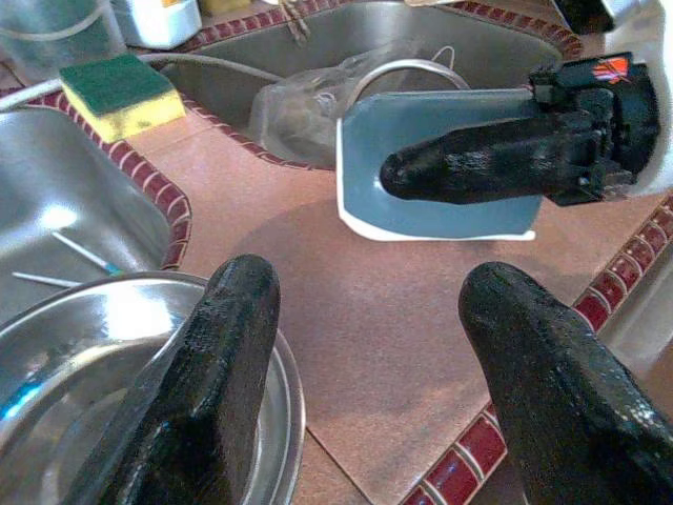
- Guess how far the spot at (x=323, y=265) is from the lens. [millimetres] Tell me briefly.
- Roughly 240 millimeters from the viewpoint.
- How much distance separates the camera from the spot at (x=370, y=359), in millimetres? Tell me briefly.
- Depth: 201 millimeters.
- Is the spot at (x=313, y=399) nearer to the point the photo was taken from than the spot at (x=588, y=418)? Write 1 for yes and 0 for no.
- 0
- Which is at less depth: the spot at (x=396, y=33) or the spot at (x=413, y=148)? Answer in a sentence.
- It's the spot at (x=413, y=148).
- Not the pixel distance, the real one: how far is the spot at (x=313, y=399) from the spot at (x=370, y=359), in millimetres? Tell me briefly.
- Straight line: 32 millimeters.
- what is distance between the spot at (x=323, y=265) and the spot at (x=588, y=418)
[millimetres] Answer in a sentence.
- That's roughly 187 millimeters.
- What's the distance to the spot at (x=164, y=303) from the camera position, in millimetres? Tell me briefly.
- About 202 millimeters.
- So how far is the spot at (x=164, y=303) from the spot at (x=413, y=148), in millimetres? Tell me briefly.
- About 135 millimeters, straight-line.
